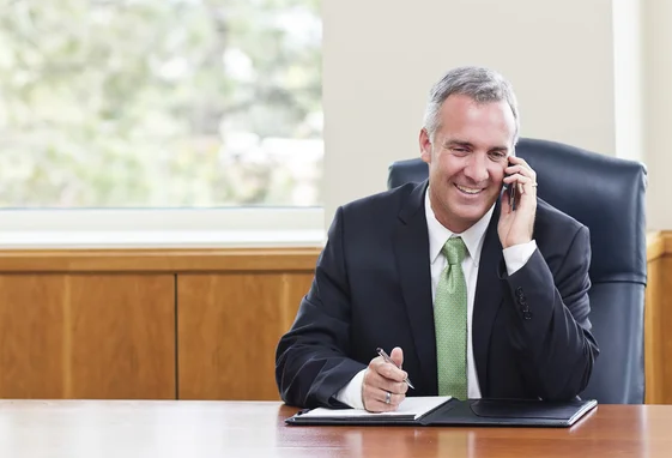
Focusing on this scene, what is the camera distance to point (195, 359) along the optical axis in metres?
5.95

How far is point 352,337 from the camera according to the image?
4.30 m

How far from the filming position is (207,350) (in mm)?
5939

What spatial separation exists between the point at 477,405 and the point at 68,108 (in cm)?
374

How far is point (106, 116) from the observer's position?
276 inches

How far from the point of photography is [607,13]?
17.9ft

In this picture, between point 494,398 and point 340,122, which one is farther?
point 340,122

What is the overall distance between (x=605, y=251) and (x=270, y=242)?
1808mm

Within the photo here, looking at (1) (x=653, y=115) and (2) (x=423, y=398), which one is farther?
(1) (x=653, y=115)

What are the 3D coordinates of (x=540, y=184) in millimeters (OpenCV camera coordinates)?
(476, -104, 4483)

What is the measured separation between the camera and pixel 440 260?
4.28 metres

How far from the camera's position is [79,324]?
19.7 feet

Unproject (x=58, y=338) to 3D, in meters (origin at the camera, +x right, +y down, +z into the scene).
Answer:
(-0.87, 0.34, 6.03)

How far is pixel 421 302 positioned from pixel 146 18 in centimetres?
304

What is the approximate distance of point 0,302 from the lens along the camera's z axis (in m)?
6.04

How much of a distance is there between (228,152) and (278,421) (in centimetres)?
341

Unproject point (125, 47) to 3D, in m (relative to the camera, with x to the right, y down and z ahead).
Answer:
(-0.76, -0.65, 6.97)

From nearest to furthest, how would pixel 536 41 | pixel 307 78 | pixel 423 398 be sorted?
pixel 423 398 < pixel 536 41 < pixel 307 78

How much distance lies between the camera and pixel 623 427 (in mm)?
3302

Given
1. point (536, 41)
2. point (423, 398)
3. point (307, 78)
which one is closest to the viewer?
point (423, 398)

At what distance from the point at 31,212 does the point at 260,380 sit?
145 cm

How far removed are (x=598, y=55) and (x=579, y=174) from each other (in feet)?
3.63

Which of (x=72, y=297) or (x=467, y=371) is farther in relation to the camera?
(x=72, y=297)
